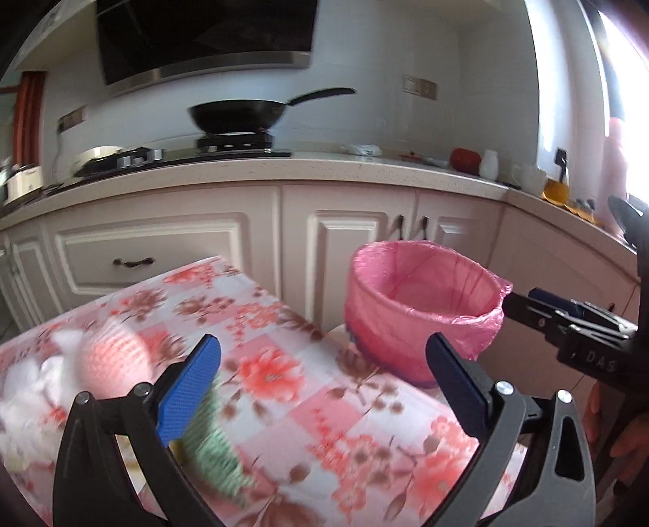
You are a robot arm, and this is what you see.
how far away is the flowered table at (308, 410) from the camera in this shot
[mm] 218 mm
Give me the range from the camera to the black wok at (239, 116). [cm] 54.1 cm
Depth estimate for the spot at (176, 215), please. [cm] 45.2 cm
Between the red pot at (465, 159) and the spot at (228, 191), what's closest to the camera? the spot at (228, 191)
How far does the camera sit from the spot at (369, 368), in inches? 10.7 in
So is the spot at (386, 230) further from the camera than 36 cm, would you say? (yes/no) yes
